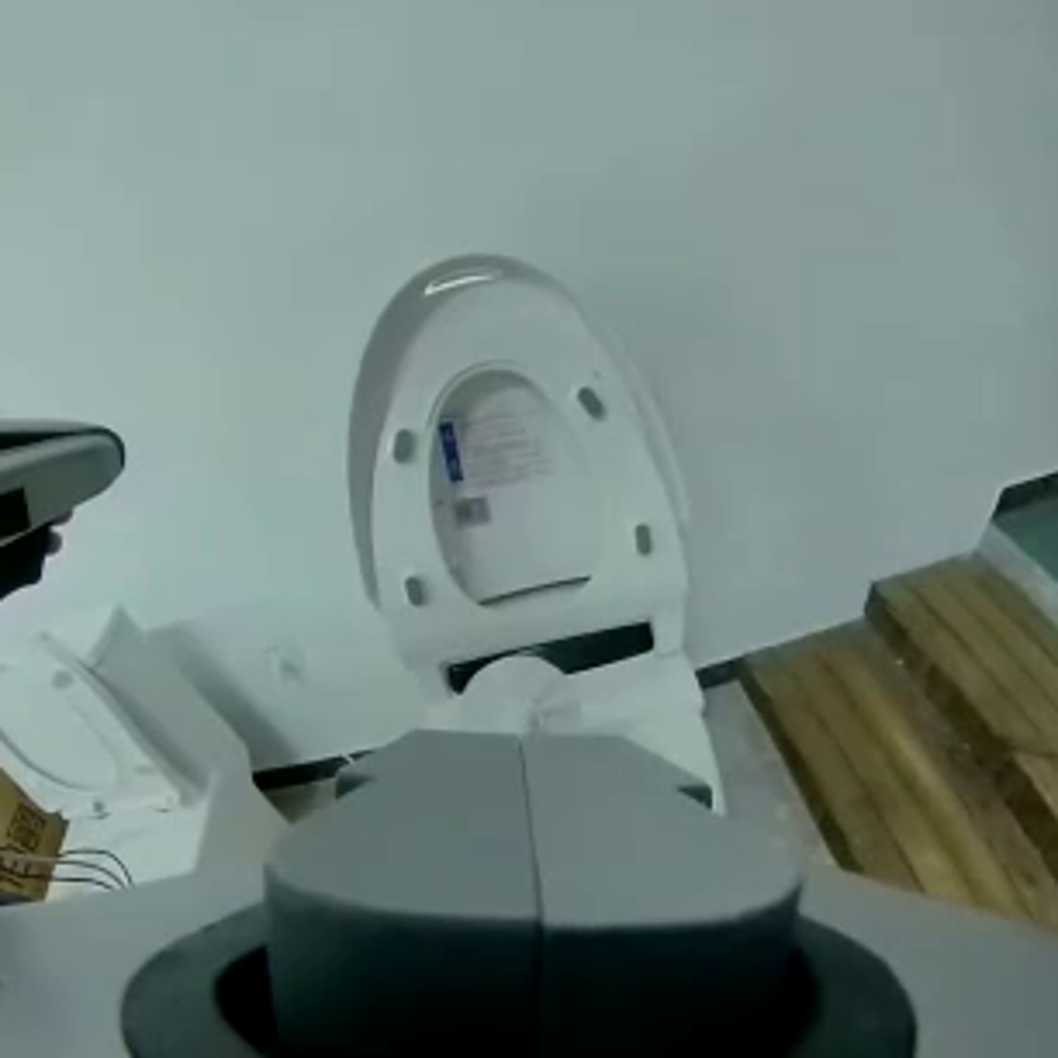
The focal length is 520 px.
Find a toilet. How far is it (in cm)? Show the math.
Location: (513, 475)
Endpoints: (361, 559), (687, 518)
Apparent size = √((687 - 361)² + (559 - 518)²) = 329 px
Physical size ≈ 42.0 cm
Distance from the camera = focal length × physical size / apparent size = 520 × 42.0 / 329 = 66.4 cm
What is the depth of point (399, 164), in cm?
52.0
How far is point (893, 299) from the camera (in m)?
0.698
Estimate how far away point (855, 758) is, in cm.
94.5
